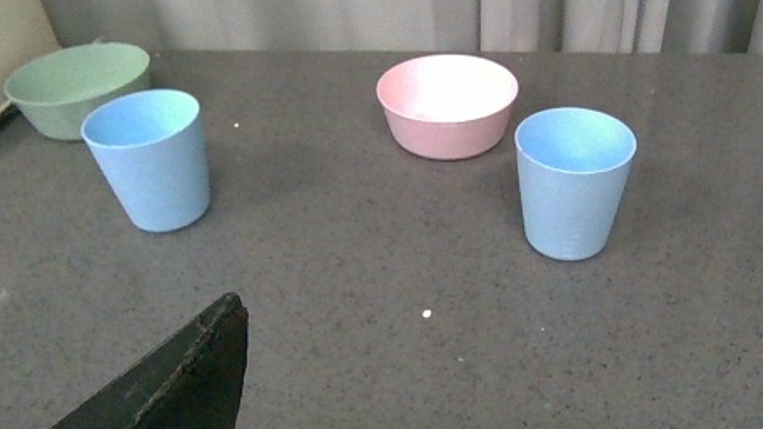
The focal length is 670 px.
> Along the approach vector, what's the offset from the TCP to the cup at pixel (573, 151)? No need to be exact.
0.33 m.
> To center the gripper on the cup at pixel (573, 151), go left or right?
Right.
